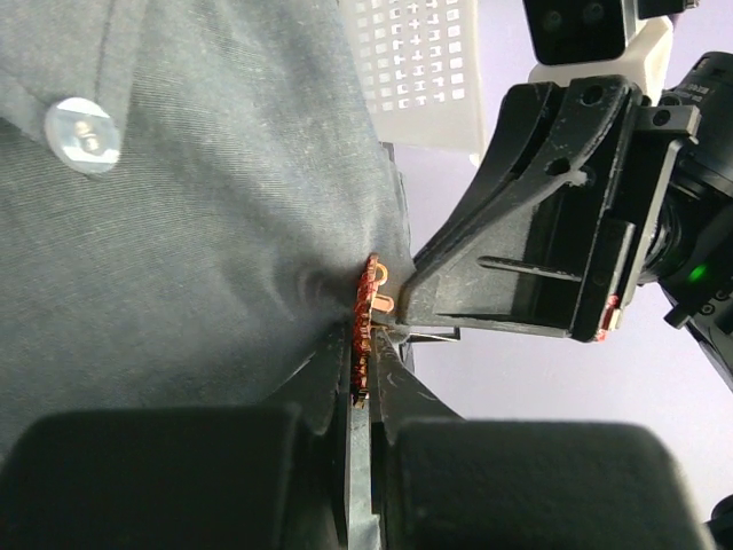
Input: Tell me the distance from the viewpoint to the point at (525, 211).
Output: 163 millimetres
Input: At what distance from the camera does the point at (624, 279) appear?
Output: 176 millimetres
Input: Quick one: depth of the point at (418, 406)?
Output: 83 millimetres
Input: Which of the two, the point at (625, 448) or the point at (654, 334), is further from the camera?
Output: The point at (654, 334)
Input: Is the point at (266, 499) nearer the camera than the point at (708, 385), or is it the reverse?
Output: The point at (266, 499)
Input: Determine the distance from the point at (266, 499) to the point at (418, 406).
Output: 49 millimetres
